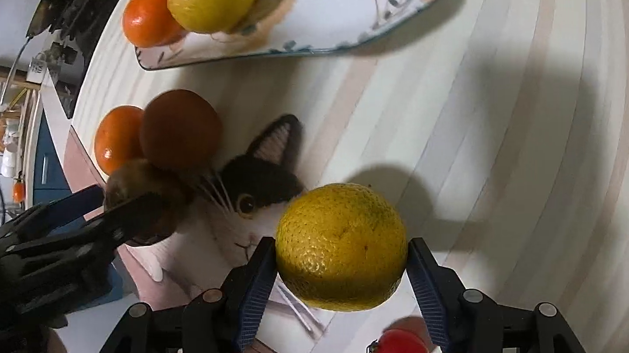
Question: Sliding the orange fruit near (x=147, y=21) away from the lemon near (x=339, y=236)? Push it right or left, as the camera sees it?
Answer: left

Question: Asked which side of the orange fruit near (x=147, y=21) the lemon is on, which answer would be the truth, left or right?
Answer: right

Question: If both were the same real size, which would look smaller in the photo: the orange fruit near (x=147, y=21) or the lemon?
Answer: the orange fruit

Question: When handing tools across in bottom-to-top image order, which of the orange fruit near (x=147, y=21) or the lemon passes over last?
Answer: the orange fruit

